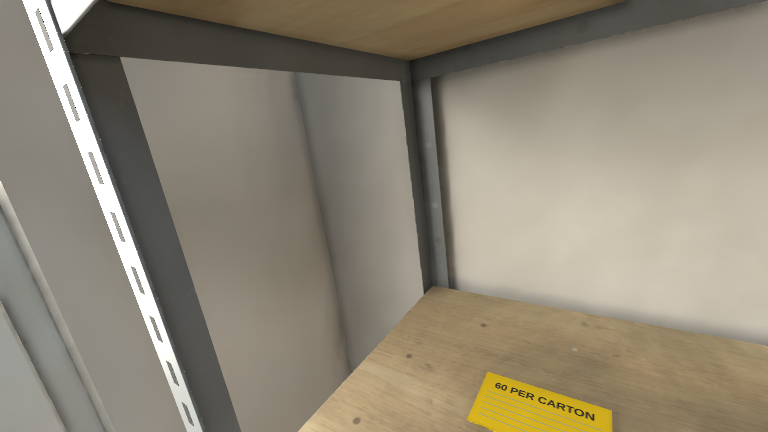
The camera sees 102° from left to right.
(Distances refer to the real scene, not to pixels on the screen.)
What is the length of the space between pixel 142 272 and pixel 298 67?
0.244 metres

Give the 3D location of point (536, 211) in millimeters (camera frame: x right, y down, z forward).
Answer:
(245, -7, 506)

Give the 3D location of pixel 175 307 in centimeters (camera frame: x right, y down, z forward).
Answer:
(-16.4, 7.2, 24.9)

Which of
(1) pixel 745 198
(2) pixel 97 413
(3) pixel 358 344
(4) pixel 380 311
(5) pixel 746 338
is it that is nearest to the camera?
(1) pixel 745 198

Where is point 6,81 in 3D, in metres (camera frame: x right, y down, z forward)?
(-0.439, -0.157, 0.367)

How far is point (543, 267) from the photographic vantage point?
52.6cm

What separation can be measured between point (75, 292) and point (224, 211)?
229mm

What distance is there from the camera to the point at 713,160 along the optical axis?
0.378m

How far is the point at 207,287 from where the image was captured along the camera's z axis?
1.855ft

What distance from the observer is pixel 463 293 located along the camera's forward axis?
58.7 cm

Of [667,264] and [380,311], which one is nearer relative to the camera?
[667,264]

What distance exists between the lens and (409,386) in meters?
0.394

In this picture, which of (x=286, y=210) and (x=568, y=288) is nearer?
(x=568, y=288)

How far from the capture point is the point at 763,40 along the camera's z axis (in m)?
0.332

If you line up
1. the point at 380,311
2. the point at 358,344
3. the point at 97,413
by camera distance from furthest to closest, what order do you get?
1. the point at 358,344
2. the point at 380,311
3. the point at 97,413

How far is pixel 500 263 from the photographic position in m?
0.565

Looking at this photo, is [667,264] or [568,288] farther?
[568,288]

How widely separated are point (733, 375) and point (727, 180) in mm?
222

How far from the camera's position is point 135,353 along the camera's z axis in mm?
480

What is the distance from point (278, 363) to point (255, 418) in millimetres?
109

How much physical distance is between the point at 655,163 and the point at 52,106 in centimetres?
77.4

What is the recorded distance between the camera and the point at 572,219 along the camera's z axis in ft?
1.577

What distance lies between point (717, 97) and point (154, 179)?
577 mm
